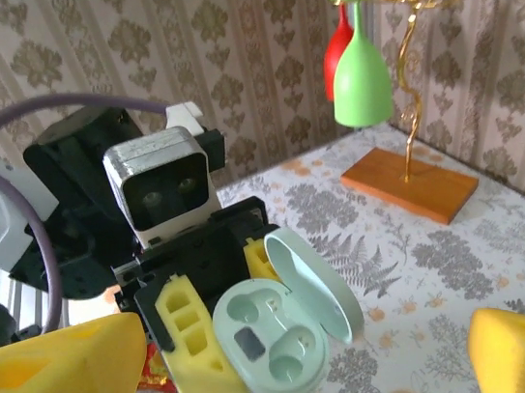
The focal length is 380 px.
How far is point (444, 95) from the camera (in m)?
0.722
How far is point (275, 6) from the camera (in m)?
0.721
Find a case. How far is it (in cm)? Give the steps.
Pixel: (273, 323)
Endpoints: (239, 374), (329, 265)
Apparent size = √((329 − 239)² + (374 − 265)²) = 141 px
True size ≈ 5.9 cm
Depth = focal length × true size ÷ apparent size = 380 × 5.9 ÷ 141 = 15.9 cm
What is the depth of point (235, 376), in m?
0.157
